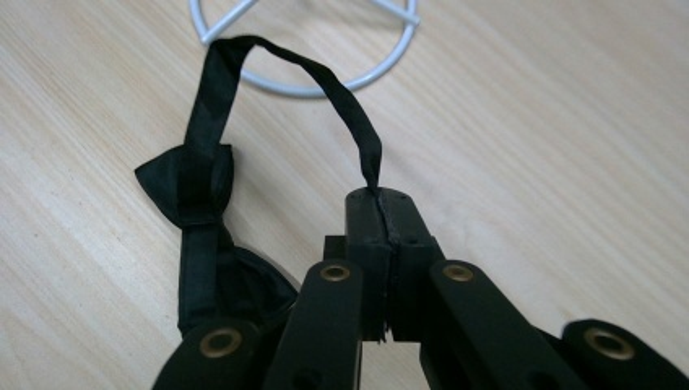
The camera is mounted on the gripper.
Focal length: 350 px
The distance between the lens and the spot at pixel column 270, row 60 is 0.20 meters.
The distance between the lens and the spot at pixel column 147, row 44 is 0.20 meters.
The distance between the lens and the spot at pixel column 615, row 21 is 0.23 meters.
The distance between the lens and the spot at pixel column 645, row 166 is 0.21 meters.
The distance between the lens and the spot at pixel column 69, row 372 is 0.16 meters.
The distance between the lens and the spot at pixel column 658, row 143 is 0.22 meters.
